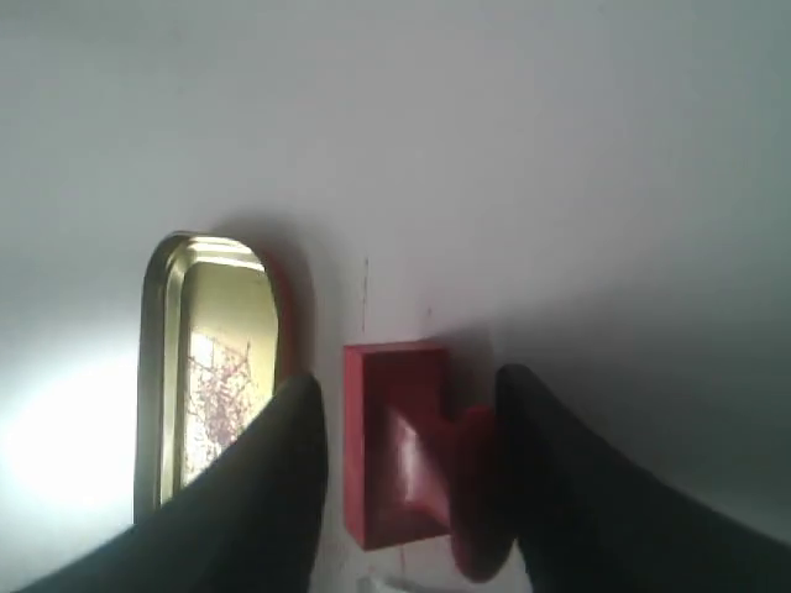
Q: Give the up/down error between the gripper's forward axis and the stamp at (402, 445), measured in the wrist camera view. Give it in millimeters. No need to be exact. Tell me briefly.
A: Roughly 1 mm down.
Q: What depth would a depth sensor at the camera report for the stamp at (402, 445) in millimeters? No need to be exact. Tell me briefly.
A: It's roughly 118 mm from the lens.
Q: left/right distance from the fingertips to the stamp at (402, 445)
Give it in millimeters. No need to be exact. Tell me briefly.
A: 2 mm to the right, roughly.
